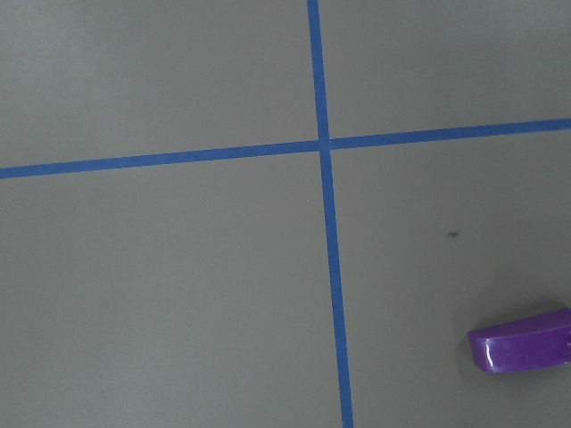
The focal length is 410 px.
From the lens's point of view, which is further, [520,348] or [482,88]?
[482,88]

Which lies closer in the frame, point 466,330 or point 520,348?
point 520,348

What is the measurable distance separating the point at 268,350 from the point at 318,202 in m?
0.14

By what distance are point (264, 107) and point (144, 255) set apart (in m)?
0.17

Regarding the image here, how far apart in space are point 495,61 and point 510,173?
0.334ft

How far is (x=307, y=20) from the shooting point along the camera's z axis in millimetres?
376

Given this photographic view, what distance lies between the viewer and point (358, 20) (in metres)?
0.38

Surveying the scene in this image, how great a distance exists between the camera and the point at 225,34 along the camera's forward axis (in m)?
0.38

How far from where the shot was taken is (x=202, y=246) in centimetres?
37.9

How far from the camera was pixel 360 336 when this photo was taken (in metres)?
0.38

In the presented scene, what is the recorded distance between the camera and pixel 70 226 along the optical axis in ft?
1.26

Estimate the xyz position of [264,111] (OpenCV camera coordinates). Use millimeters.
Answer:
(-19, -95, 377)

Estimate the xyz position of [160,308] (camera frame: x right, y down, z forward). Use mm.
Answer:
(-115, 84, 381)

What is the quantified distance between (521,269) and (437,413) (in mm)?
150

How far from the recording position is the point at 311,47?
1.233 feet

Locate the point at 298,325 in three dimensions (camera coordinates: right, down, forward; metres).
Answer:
(0.011, 0.099, 0.377)

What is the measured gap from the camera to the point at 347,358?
37.5 cm

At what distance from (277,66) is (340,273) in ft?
0.64

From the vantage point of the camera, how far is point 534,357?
341 mm

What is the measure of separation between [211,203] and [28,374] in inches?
9.22
